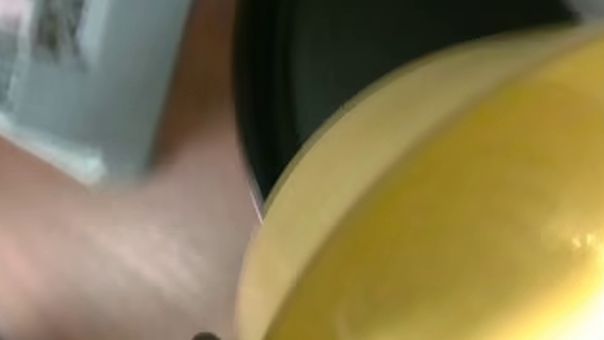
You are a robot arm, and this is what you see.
[INFO] 3D dist the spot at pixel (555, 25) to the spot at pixel (50, 325): 403 millimeters
[INFO] distance from camera to the spot at pixel (381, 12): 313 millimeters
[INFO] Distance (the spot at pixel (381, 12), the spot at pixel (67, 62)): 181 millimeters
[INFO] the spot at pixel (44, 260) to the spot at pixel (132, 323) straight line: 120 millimeters
[INFO] range to the spot at pixel (132, 323): 411 millimeters
[INFO] farther from viewpoint the spot at pixel (44, 260) vs the spot at pixel (555, 25): the spot at pixel (44, 260)
